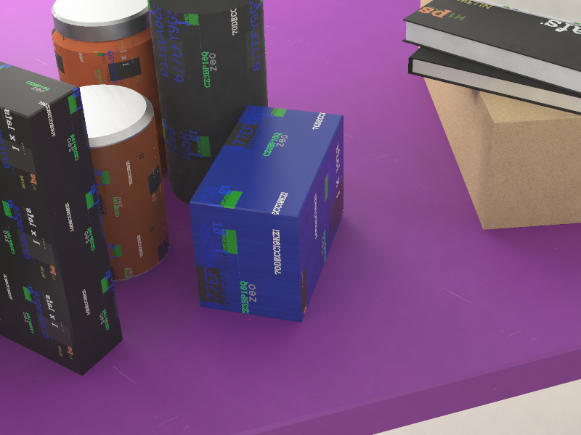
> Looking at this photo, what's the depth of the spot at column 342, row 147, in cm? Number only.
67.8
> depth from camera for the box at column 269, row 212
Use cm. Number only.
58.0
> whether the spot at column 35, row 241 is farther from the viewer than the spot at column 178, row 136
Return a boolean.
false
